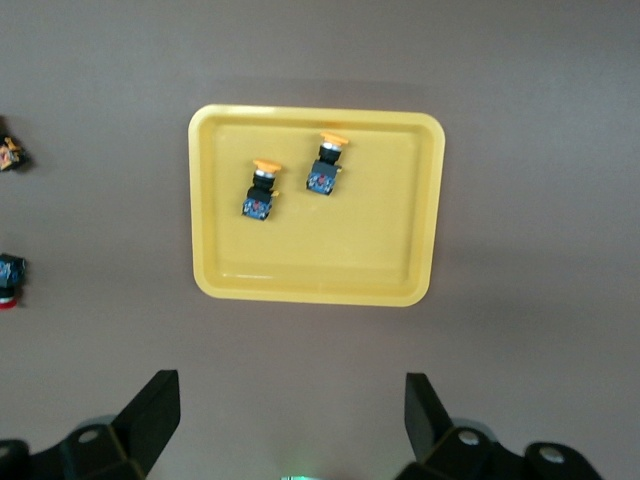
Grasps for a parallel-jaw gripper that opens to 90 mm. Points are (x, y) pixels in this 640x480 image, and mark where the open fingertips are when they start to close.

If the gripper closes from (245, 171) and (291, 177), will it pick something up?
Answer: Yes

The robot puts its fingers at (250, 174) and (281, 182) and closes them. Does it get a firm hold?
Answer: Yes

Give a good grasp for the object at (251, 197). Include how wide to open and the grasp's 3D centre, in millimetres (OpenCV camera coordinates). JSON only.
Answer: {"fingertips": [[245, 182], [285, 196]], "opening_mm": 59, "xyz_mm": [-79, -72, 537]}

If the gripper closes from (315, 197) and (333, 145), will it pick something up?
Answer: No

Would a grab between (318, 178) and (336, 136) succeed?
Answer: No

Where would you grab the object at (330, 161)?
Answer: [[307, 157], [348, 170]]

